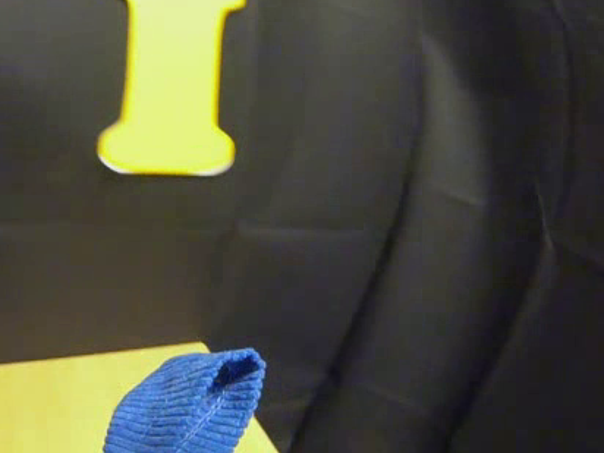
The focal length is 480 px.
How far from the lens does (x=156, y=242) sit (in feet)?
1.87

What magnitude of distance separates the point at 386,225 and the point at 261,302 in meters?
0.26

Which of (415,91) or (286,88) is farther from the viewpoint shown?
(415,91)

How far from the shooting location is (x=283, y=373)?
79.0 centimetres

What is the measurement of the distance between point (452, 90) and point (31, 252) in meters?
0.69

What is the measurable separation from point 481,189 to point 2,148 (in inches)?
25.50

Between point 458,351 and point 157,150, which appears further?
point 458,351

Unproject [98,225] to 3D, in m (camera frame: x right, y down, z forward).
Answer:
(-0.234, -0.006, 0.516)

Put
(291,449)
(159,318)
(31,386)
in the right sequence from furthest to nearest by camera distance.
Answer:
(291,449), (159,318), (31,386)

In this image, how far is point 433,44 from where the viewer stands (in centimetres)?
72.8

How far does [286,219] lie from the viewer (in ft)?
2.19

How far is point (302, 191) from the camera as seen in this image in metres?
0.67

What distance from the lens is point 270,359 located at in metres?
0.76

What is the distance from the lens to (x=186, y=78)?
51.4 centimetres

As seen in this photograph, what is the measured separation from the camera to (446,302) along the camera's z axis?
0.72 meters

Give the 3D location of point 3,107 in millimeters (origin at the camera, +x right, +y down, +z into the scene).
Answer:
(-281, -155, 400)

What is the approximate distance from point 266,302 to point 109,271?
9.99 inches
